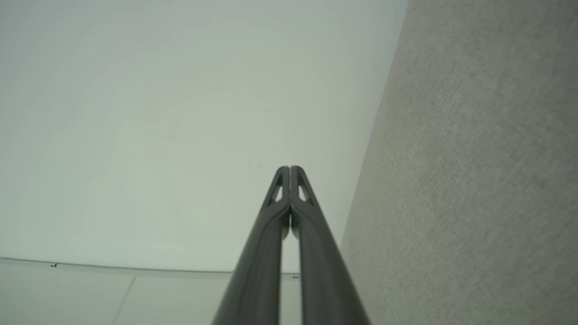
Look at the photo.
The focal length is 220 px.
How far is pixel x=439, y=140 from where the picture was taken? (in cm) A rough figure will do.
about 20 cm
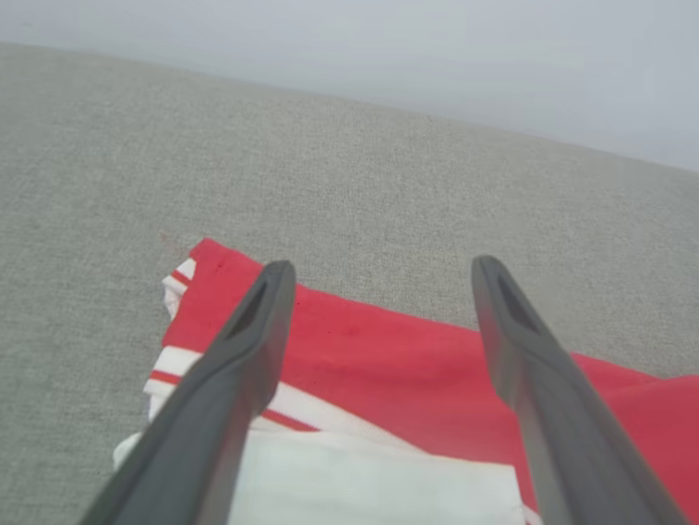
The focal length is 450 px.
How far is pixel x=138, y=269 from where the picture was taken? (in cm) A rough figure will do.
about 24 cm
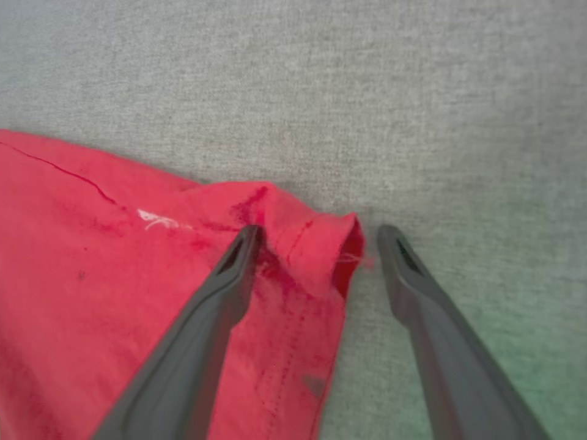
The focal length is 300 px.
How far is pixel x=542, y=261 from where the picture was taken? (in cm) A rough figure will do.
about 8 cm
